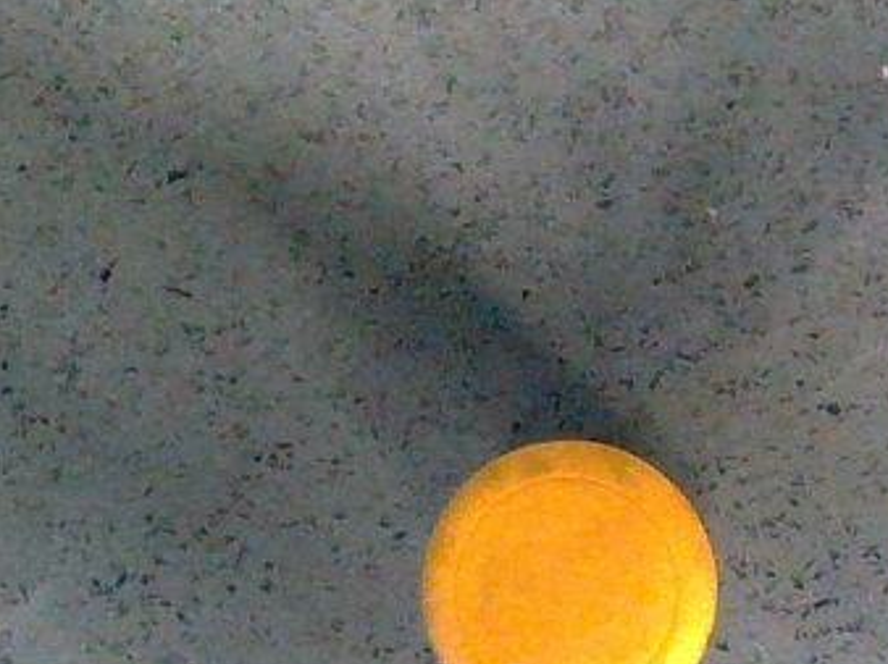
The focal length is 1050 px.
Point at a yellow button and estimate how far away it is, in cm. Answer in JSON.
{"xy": [568, 557], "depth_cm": 12.9}
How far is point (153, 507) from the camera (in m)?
0.205
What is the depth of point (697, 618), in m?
0.130
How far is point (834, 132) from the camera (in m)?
0.206
